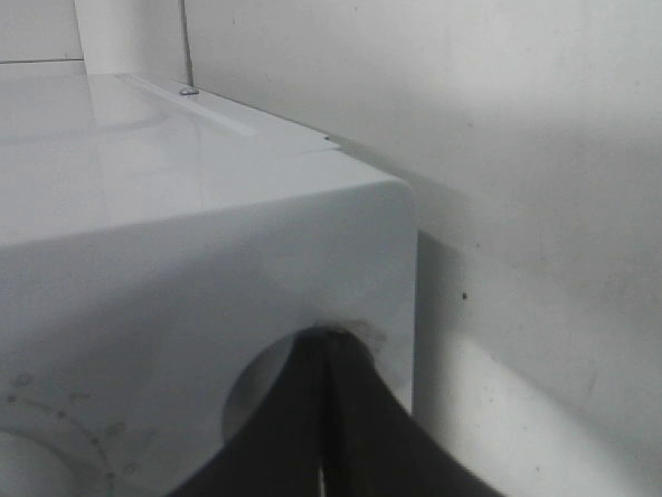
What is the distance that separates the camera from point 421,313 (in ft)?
0.511

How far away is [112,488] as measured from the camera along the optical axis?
0.101 m

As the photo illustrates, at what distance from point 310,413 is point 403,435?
1.5 centimetres

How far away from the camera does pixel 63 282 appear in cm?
8.8

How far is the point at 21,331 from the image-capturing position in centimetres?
8.7

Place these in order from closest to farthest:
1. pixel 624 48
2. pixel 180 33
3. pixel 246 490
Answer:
pixel 246 490 → pixel 624 48 → pixel 180 33

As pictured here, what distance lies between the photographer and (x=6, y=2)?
0.726 m

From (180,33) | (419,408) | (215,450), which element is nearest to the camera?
(215,450)

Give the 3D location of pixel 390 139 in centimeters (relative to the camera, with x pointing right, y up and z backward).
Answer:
(1.6, 3.0, -15.3)

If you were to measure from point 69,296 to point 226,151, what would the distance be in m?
0.063

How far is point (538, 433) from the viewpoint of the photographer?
12.5 cm

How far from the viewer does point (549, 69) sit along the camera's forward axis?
104 millimetres

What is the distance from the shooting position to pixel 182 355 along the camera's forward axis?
0.102 metres

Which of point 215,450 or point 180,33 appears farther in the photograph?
point 180,33

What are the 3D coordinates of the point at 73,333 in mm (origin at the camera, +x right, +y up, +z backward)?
(-42, -14, -91)

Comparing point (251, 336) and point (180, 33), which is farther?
point (180, 33)

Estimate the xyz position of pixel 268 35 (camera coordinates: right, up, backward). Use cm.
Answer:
(-2.4, 8.3, -21.5)

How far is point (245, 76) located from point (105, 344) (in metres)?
0.176

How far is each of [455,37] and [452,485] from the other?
9.4cm

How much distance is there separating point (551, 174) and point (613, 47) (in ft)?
0.081

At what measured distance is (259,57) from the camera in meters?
0.227

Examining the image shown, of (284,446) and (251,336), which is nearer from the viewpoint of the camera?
(284,446)

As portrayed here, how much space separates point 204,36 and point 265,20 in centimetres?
8.7
